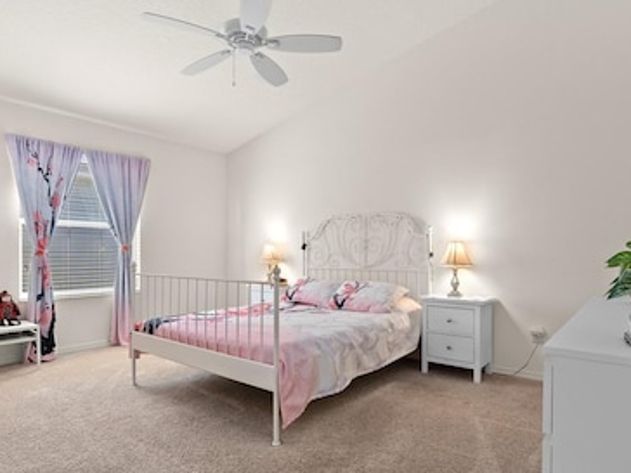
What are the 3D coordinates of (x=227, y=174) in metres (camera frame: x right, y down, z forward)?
(-1.09, -0.78, 5.85)

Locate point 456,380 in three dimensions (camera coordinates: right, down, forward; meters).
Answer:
(1.14, 1.16, 3.58)

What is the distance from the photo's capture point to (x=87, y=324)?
15.0 ft

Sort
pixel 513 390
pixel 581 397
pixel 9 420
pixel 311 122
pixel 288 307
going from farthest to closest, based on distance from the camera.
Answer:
pixel 311 122, pixel 288 307, pixel 513 390, pixel 9 420, pixel 581 397

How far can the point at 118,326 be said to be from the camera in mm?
4678

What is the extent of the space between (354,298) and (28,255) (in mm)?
2966

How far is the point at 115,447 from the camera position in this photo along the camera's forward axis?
7.89 feet

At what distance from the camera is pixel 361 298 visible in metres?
3.87

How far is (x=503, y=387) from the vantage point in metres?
3.38

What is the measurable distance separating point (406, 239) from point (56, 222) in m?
3.26

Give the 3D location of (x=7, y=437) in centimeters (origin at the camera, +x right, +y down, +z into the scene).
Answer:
(-170, 112, 254)

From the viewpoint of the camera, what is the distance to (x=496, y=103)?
3.82 meters

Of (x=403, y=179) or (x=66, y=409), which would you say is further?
(x=403, y=179)

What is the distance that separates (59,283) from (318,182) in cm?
273

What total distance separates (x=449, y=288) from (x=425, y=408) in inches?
52.2

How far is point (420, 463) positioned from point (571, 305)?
1.97m

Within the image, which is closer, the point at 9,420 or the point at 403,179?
the point at 9,420

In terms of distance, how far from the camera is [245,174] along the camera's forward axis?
18.5ft

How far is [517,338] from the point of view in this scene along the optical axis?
12.0 ft

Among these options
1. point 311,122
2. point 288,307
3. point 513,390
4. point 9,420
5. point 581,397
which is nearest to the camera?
point 581,397

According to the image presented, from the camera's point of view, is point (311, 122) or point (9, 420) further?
point (311, 122)

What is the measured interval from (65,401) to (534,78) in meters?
4.23

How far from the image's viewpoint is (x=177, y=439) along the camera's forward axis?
8.17 ft
